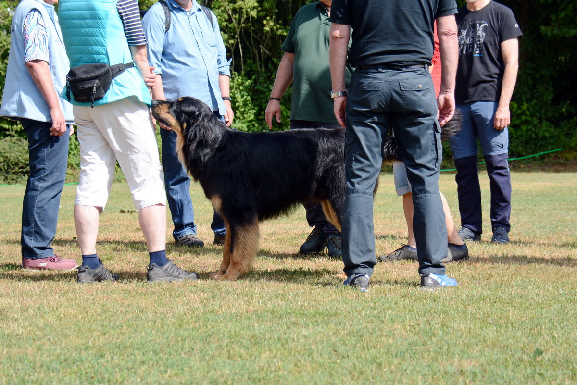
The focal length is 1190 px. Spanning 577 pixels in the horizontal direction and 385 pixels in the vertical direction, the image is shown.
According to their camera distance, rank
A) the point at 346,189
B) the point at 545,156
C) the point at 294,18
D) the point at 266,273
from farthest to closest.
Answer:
the point at 545,156 → the point at 294,18 → the point at 266,273 → the point at 346,189

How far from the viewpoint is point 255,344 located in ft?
17.7

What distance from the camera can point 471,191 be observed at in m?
12.1

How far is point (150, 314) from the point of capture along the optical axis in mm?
6402

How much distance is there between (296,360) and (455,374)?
679 mm

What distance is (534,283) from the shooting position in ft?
25.4

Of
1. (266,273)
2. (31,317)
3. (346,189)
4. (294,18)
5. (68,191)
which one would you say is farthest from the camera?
(68,191)

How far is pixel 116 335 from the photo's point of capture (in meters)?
5.68

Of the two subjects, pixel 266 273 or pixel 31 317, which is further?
pixel 266 273

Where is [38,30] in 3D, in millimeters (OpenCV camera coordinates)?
(-1853, -1203, 8836)

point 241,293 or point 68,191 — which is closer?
point 241,293

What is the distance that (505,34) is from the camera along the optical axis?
466 inches

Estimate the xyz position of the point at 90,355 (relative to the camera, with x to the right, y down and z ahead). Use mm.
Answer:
(-846, 699, 5102)

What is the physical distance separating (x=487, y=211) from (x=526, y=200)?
7.60 ft

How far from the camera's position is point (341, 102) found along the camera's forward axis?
25.2 feet

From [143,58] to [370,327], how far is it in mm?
2988

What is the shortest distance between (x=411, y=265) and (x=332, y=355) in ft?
14.0

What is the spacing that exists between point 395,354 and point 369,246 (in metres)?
2.44

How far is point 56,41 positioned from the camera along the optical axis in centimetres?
950

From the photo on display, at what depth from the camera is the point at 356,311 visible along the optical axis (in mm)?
6410

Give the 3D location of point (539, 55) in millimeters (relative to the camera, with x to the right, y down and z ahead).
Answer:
(8221, -4493, 39125)

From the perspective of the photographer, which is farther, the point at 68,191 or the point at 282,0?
the point at 282,0

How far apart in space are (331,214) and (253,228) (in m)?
1.15
